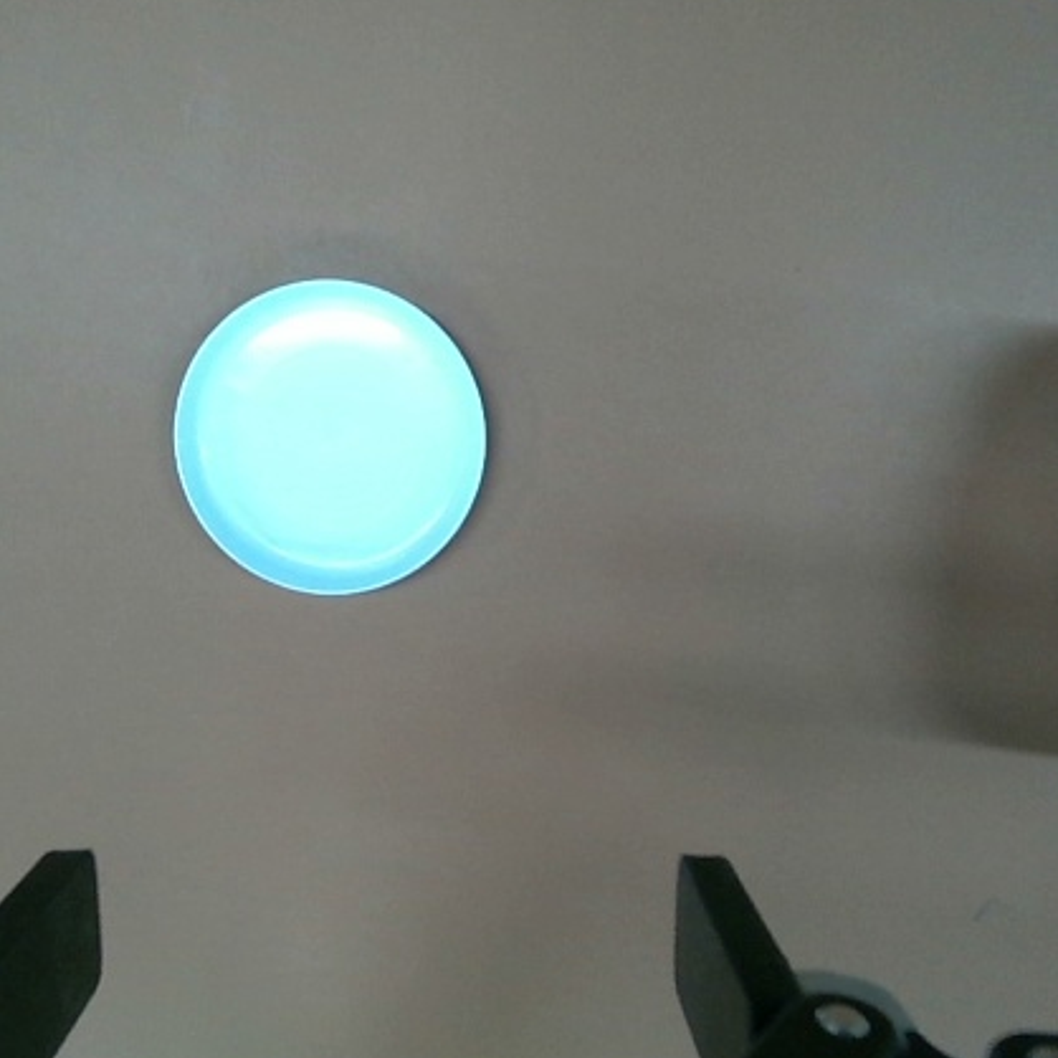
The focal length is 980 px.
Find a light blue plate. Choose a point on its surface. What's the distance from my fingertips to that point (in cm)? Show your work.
Where the fingertips would meet: at (386, 910), depth ≈ 16.4 cm
Light blue plate: at (330, 416), depth ≈ 58.9 cm
Ahead = object depth - fingertip depth = 58.9 - 16.4 = 42.5 cm
Right of the fingertips ≈ -6.1 cm
Down from the fingertips ≈ -13.6 cm
Straight-line distance = sqrt(ahead^2 + right^2 + down^2) = sqrt(42.5^2 + (-6.1)^2 + (-13.6)^2) = 45.0 cm
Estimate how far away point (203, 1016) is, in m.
0.660
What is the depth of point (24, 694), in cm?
63.1
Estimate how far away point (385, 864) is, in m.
0.637
